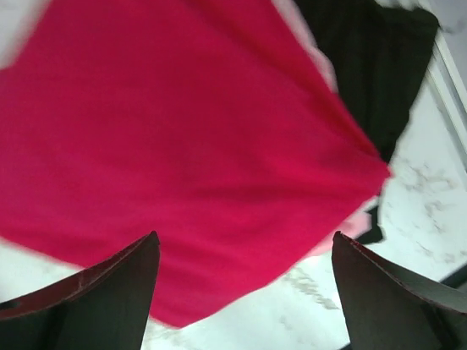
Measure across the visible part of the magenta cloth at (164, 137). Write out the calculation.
Physical size ≈ 23.3 cm
Endpoints: (15, 242), (298, 44)
Size in pixels = sqrt((298 - 15)^2 + (242 - 44)^2) = 345 px
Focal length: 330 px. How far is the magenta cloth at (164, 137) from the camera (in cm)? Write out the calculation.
Distance = focal length * physical size / size in pixels = 330 * 23.3 / 345 = 22.3 cm
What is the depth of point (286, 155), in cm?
21.4
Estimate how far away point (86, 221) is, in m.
0.224
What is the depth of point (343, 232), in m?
0.246
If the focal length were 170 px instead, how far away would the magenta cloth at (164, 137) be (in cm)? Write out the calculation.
Distance = focal length * physical size / size in pixels = 170 * 23.3 / 345 = 11.5 cm
